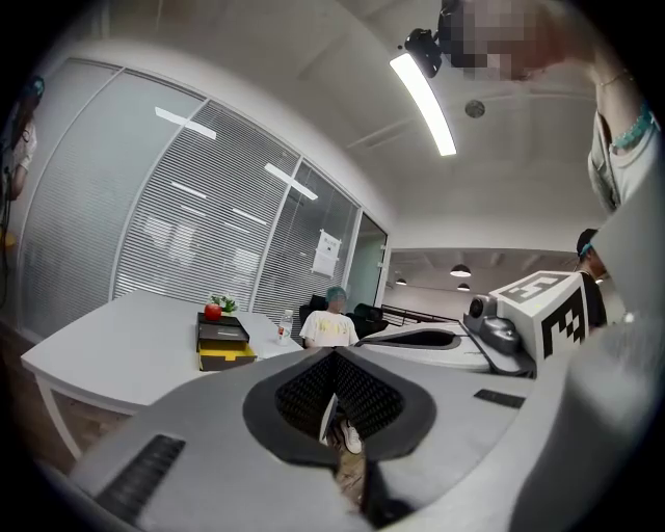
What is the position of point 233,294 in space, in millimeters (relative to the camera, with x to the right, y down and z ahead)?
(-854, 238, 1187)

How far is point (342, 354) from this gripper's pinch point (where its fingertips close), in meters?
0.015

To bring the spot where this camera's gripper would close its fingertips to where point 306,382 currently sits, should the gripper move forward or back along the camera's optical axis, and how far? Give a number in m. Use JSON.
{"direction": "back", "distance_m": 0.035}

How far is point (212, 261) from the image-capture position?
3.507ft

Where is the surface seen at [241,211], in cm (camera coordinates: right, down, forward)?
(-79.8, -47.6, 120.0)

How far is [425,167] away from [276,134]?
2.601 meters

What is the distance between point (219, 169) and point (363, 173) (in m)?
2.029

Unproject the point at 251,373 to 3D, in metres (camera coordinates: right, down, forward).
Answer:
(-0.042, 0.056, 0.067)

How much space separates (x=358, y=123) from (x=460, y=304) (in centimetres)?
498.4

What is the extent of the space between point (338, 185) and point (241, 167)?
1.177 m

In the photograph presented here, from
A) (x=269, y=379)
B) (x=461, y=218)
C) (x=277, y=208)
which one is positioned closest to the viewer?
(x=269, y=379)

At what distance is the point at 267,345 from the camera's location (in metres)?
0.709

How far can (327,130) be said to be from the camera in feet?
5.793

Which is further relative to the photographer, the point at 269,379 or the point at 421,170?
the point at 421,170

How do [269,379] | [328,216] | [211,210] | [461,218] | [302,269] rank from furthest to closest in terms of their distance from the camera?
1. [461,218]
2. [328,216]
3. [302,269]
4. [211,210]
5. [269,379]

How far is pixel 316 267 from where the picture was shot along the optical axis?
1775mm

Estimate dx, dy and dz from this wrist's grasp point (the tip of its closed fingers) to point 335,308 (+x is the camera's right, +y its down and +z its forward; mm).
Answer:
(2, 353, 1388)

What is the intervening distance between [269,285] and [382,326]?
4.332 ft

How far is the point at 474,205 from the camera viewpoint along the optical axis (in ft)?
6.748

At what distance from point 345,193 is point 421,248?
1.596 meters

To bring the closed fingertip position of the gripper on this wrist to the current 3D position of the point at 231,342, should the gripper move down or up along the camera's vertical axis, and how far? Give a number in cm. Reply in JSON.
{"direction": "down", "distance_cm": 26.8}

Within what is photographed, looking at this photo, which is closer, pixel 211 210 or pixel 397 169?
pixel 211 210

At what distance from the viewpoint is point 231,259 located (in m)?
1.171

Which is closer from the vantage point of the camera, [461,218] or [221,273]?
[221,273]

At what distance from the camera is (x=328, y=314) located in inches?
57.38

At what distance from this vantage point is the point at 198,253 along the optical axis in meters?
0.992

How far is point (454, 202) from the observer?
231.1 centimetres
